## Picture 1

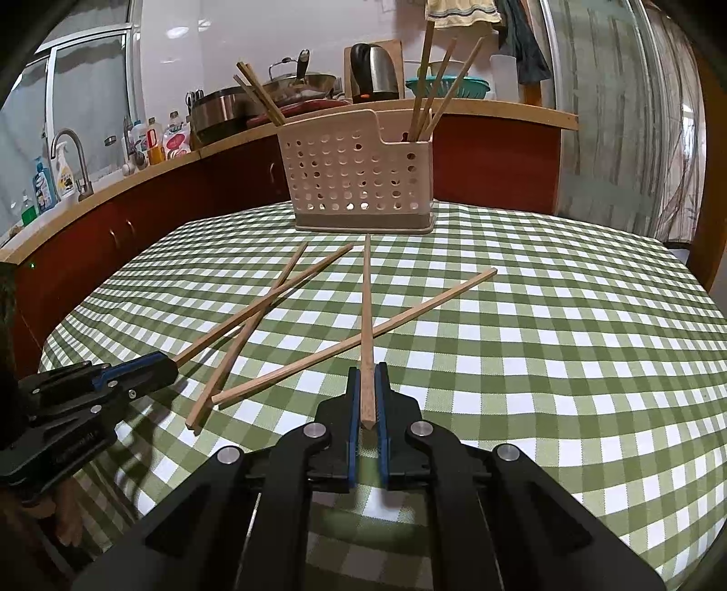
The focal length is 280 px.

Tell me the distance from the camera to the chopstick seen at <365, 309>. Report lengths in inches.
The camera's distance to the chopstick seen at <365, 309> comes out to 7.4 inches.
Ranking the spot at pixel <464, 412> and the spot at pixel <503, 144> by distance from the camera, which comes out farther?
Of the spot at pixel <464, 412> and the spot at pixel <503, 144>, the more remote from the camera is the spot at pixel <503, 144>.
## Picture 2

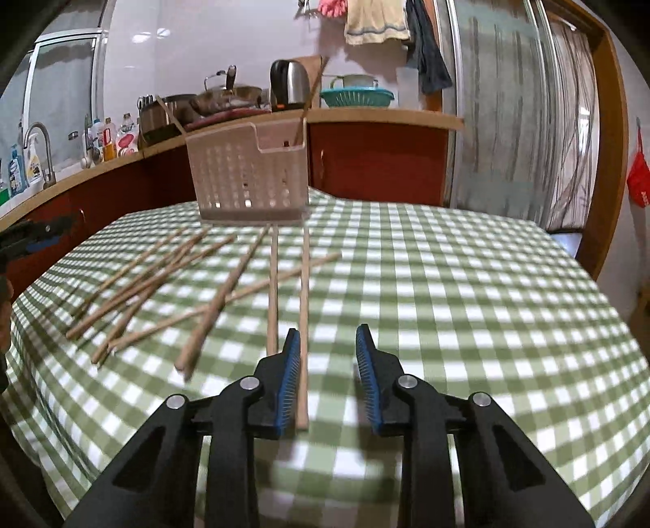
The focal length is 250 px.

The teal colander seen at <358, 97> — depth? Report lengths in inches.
The camera is separated from the teal colander seen at <358, 97> by 28.5 inches.
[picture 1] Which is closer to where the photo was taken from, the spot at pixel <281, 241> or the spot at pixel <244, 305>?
The nearer to the camera, of the spot at pixel <281, 241> and the spot at pixel <244, 305>, is the spot at pixel <244, 305>.
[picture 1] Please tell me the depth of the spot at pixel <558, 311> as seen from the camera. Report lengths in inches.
The spot at pixel <558, 311> is at a depth of 6.9 inches.
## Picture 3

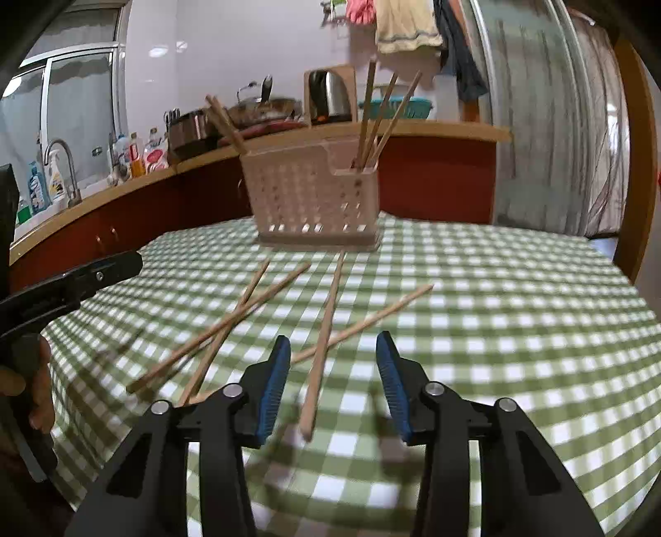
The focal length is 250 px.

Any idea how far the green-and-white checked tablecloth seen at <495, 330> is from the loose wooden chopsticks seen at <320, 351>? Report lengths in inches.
Measured in 3D, the distance from the green-and-white checked tablecloth seen at <495, 330> to the loose wooden chopsticks seen at <320, 351> is 5.7 inches.
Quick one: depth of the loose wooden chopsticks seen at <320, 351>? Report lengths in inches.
The estimated depth of the loose wooden chopsticks seen at <320, 351> from the camera is 7.0 inches.
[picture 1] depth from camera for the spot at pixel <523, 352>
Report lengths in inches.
Looking through the camera, the spot at pixel <523, 352> is about 5.9 inches away.
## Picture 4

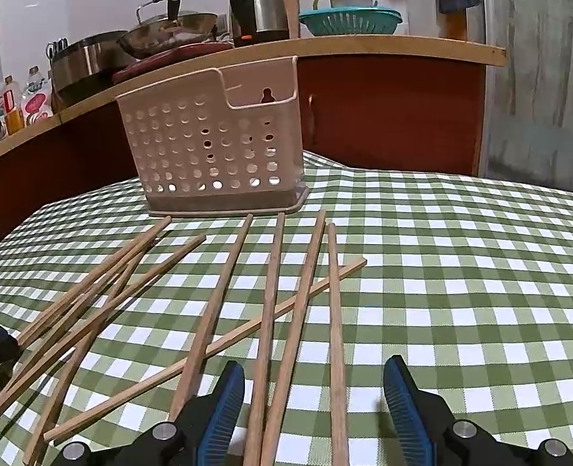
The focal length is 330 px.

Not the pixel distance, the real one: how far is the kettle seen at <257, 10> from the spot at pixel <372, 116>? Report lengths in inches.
distance from the kettle seen at <257, 10> to the spot at pixel <372, 116> is roughly 16.2 inches
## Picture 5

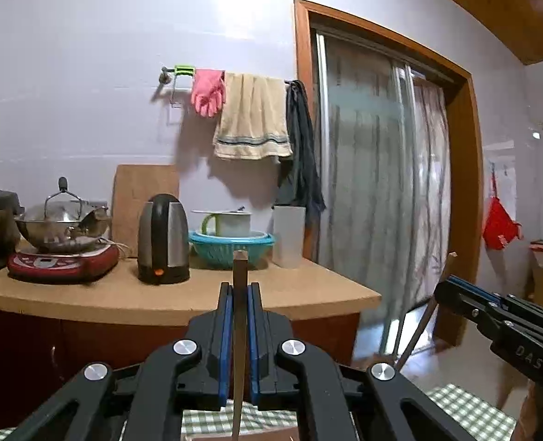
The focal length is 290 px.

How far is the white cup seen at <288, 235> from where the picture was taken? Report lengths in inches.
The white cup seen at <288, 235> has a depth from the camera of 38.4 inches.
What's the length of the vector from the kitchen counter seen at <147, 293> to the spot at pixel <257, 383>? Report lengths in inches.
The distance separating the kitchen counter seen at <147, 293> and the spot at pixel <257, 383> is roughly 24.2 inches.
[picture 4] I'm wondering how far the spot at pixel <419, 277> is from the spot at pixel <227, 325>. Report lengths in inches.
The straight-line distance between the spot at pixel <227, 325> and the spot at pixel <419, 277> is 5.1 inches.
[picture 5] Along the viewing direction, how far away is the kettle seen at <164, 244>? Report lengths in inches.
As far as I can tell, the kettle seen at <164, 244> is 26.5 inches from the camera.
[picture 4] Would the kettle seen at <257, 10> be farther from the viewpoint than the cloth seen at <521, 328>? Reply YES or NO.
YES
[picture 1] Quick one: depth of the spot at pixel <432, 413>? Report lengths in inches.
The spot at pixel <432, 413> lies at roughly 5.0 inches from the camera.
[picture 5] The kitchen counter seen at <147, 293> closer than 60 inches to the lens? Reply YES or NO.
YES
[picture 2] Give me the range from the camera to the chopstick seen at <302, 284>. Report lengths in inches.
The camera is separated from the chopstick seen at <302, 284> by 8.4 inches.
